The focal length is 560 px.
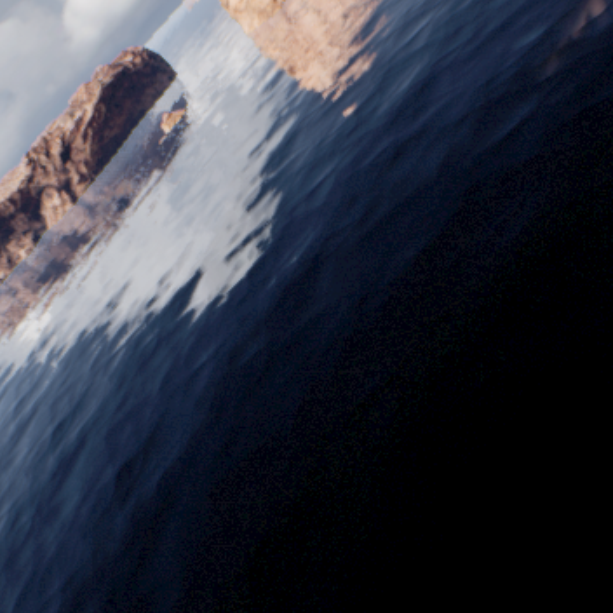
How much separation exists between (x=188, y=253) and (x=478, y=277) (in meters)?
43.0

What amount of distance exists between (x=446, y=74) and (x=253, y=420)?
33262mm

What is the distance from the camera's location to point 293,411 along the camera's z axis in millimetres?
33035

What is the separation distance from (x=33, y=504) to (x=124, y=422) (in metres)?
12.5

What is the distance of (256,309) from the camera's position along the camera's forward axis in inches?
1779

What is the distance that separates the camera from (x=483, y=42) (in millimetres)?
48040

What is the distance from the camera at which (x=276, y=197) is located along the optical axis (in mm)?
58188

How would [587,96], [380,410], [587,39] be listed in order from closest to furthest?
[380,410] < [587,96] < [587,39]

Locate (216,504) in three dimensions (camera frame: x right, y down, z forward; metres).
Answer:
(-5.34, 11.88, 32.23)

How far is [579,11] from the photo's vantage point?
1602 inches

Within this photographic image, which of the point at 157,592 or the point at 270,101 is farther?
the point at 270,101

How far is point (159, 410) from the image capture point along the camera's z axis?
150ft

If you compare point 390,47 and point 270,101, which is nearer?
point 390,47

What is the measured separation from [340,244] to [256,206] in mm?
20229

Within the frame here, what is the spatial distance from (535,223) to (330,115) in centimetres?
3774

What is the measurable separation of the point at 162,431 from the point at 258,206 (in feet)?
88.1

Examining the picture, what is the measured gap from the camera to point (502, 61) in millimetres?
43594

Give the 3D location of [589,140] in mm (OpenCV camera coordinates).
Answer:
(15291, -8740, 30849)

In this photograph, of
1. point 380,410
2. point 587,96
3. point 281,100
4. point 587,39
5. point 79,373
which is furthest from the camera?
point 281,100

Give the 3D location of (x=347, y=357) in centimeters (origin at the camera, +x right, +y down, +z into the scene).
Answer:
(248, 319, 3291)

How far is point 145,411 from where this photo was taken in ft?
155

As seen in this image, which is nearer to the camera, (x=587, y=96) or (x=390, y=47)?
(x=587, y=96)

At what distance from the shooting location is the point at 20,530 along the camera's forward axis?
1940 inches
